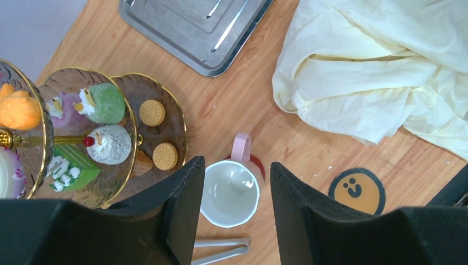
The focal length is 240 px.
Operator question: is the green cake at 72,168 on the right of the gripper? no
Tell me the gap between the fingertips and the cream cloth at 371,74. 23.3 cm
left/right distance from the fingertips to the red cherry 18.8 cm left
